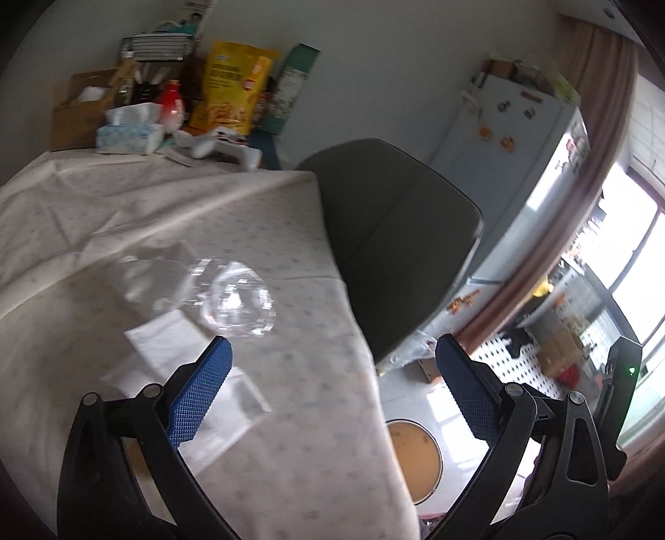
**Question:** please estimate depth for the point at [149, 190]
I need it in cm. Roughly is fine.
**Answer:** 28 cm

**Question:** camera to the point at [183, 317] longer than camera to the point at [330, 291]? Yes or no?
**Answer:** no

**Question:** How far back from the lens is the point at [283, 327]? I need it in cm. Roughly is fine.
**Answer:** 25 cm

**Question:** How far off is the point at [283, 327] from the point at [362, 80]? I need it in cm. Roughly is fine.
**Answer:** 96 cm

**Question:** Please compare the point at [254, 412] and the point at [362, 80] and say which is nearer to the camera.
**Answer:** the point at [254, 412]

